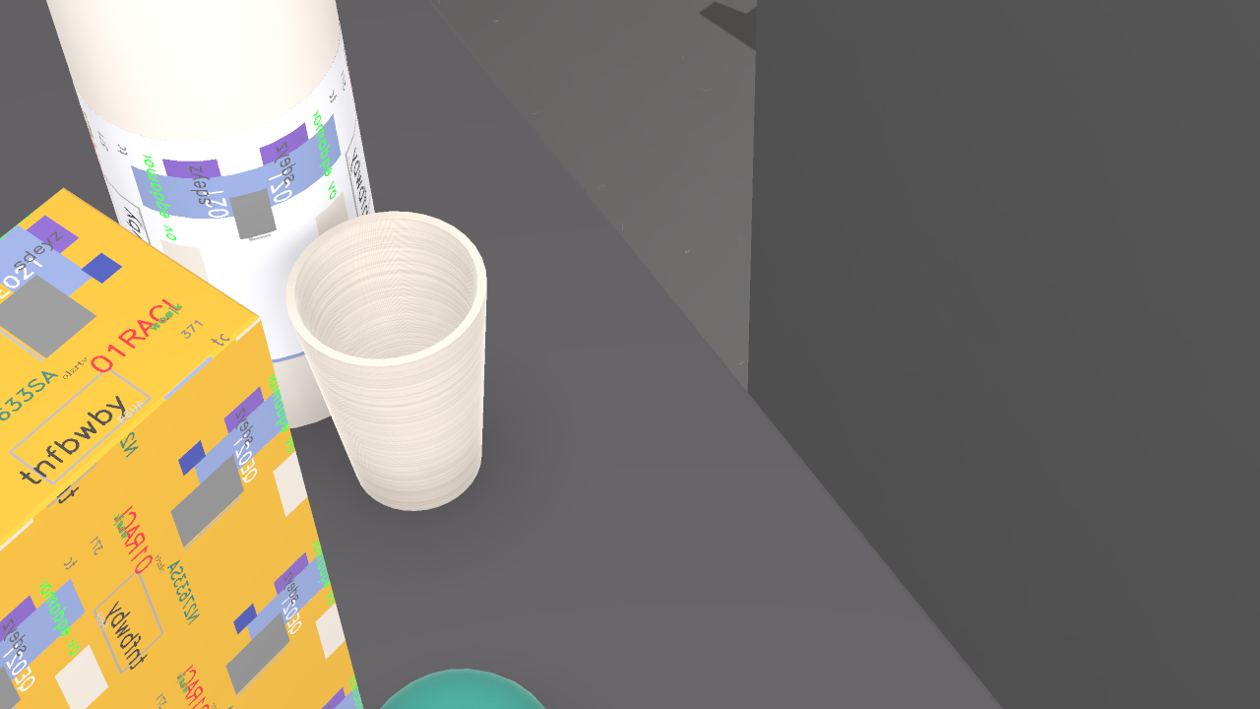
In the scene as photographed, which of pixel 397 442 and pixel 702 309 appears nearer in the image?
pixel 397 442

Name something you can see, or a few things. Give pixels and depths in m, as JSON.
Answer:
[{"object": "cup", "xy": [392, 313], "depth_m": 0.756}]

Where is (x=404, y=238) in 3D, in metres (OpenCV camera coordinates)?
(-0.077, -0.040, 0.730)

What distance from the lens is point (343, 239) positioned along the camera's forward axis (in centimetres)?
72.4

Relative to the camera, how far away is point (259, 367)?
17.60 inches

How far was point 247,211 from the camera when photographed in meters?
0.699

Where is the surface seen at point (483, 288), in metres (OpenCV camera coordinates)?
(-0.048, -0.022, 0.704)

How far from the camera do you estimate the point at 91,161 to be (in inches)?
34.62

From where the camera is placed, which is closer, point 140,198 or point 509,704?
point 509,704

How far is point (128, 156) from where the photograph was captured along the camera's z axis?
0.684 m

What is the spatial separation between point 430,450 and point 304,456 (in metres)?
0.071

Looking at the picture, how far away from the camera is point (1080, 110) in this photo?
1.145m

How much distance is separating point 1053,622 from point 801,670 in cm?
77.0

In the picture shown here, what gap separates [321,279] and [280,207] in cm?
3.3

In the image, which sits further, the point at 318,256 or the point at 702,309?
the point at 702,309

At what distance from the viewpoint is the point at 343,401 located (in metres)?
0.712

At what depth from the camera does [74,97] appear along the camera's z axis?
0.902 metres

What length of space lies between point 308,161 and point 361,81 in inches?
8.32
